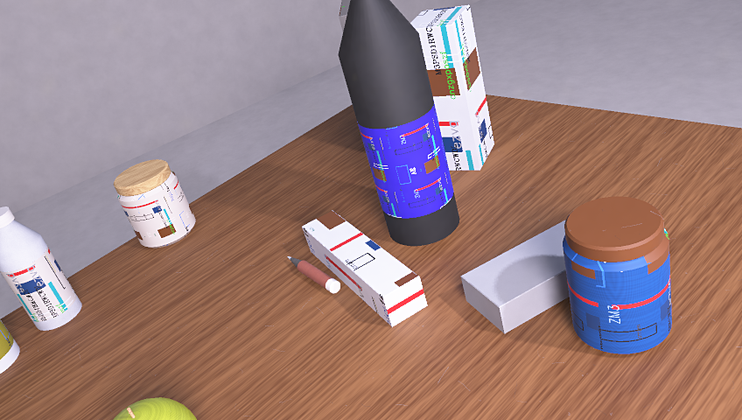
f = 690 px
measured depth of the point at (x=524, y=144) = 95 cm
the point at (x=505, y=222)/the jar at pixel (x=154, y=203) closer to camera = The point at (x=505, y=222)
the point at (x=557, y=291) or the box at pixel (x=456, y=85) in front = The point at (x=557, y=291)
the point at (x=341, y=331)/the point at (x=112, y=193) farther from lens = The point at (x=112, y=193)
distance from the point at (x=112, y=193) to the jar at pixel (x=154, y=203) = 197 cm
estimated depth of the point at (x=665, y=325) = 58 cm
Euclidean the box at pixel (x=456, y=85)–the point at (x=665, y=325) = 40 cm
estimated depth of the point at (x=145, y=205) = 92 cm
